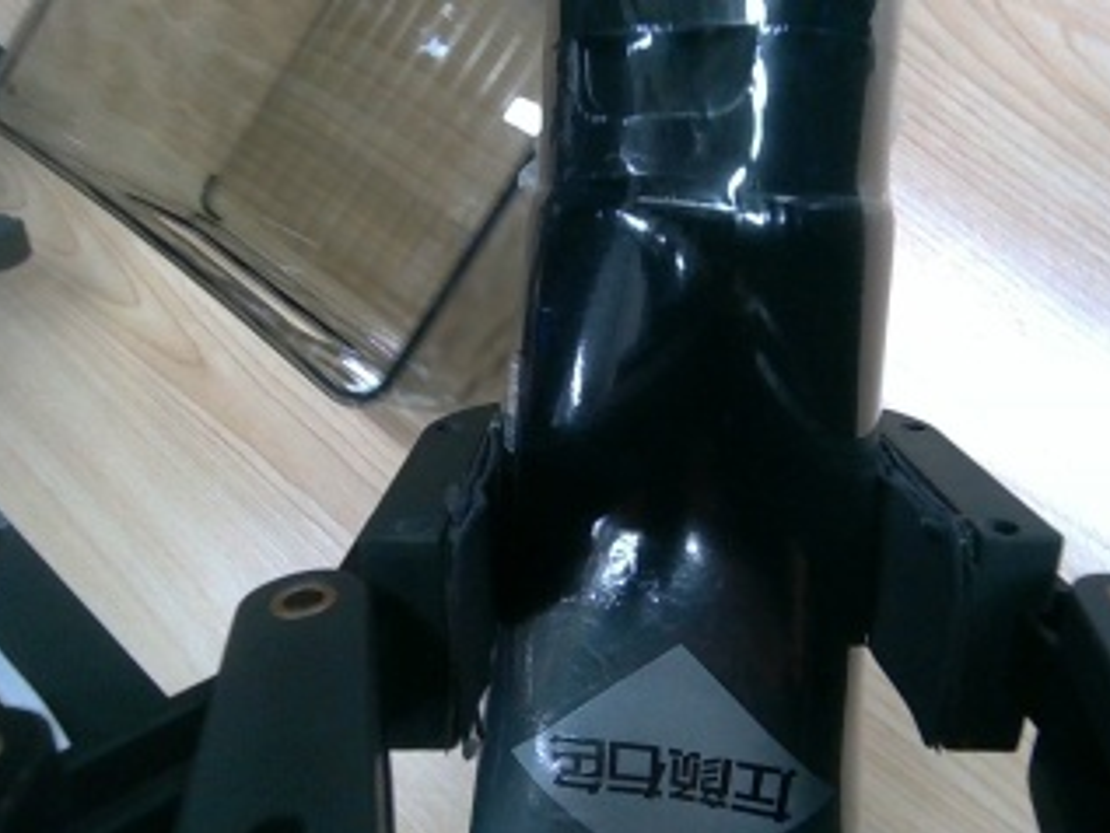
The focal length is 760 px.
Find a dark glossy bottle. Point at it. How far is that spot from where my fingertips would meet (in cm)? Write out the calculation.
Where the fingertips would meet: at (668, 463), depth ≈ 11.2 cm
Dark glossy bottle: at (684, 568), depth ≈ 7.8 cm
Forward = object depth − fingertip depth = 7.8 − 11.2 = -3.4 cm
Right of the fingertips ≈ -0.1 cm
Down from the fingertips ≈ 0.9 cm
Distance = √(forward² + right² + down²) = √((-3.4)² + (-0.1)² + 0.9²) = 3.5 cm
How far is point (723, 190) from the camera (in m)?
0.074
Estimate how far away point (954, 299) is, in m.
0.209
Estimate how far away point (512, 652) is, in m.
0.083
